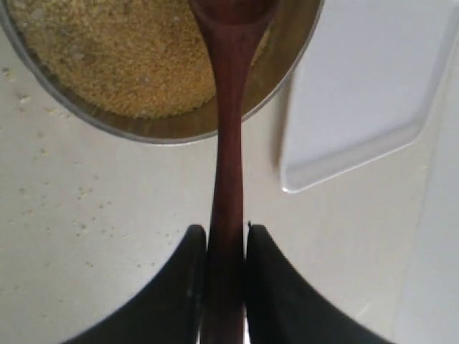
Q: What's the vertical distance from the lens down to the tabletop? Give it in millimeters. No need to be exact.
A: 190
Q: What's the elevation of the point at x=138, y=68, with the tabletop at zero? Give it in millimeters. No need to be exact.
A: 48
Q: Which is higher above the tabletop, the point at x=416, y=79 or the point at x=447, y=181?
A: point at x=447, y=181
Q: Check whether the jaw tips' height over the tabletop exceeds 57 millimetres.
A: yep
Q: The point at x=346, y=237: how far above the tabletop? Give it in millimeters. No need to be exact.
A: 0
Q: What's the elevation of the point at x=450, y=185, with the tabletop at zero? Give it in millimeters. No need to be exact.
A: 35
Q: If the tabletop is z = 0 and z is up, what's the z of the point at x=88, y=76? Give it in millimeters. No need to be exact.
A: 50
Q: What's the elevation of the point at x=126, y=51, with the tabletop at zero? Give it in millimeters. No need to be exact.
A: 47
